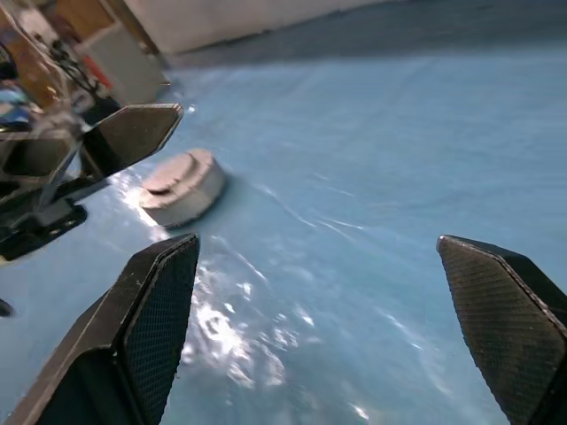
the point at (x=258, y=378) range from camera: 20.5 centimetres
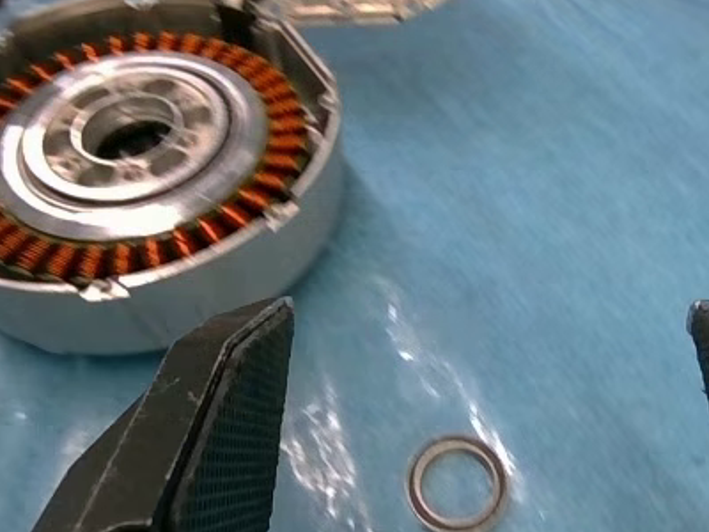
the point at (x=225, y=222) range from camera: 14.7 centimetres
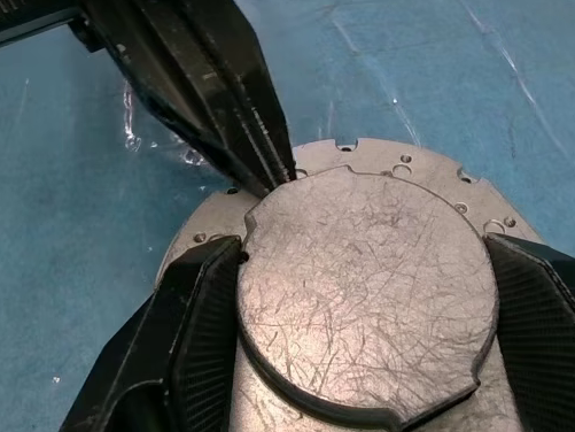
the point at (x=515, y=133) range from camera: 17.5 centimetres
